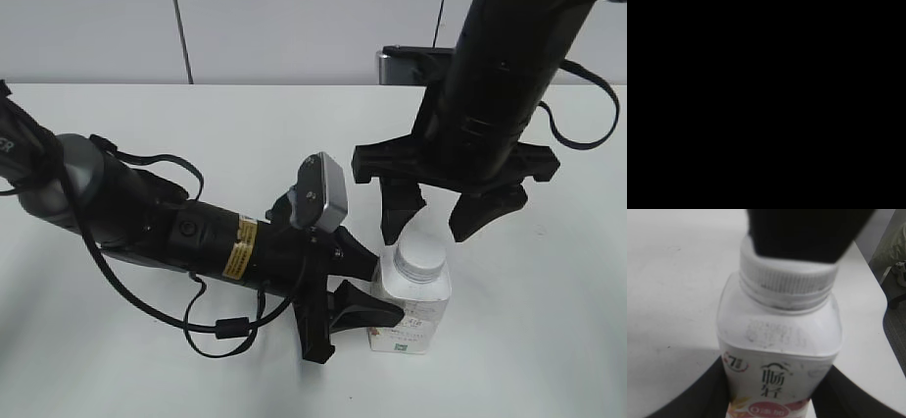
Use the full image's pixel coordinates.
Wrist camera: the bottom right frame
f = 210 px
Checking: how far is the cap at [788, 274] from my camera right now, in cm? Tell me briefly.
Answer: The distance between the lens and the cap at [788, 274] is 7.0 cm.
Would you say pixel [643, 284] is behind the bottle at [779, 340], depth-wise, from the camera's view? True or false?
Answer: True.
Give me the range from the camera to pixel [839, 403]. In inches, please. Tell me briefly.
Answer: Relative to the camera, pixel [839, 403] sits at a depth of 3.0 in.
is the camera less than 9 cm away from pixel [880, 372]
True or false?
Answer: False.
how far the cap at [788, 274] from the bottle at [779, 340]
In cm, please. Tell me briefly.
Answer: Between the cap at [788, 274] and the bottle at [779, 340], the distance is 2.5 cm.
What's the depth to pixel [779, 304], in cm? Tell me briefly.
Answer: Seen from the camera, pixel [779, 304] lies at a depth of 7.7 cm.
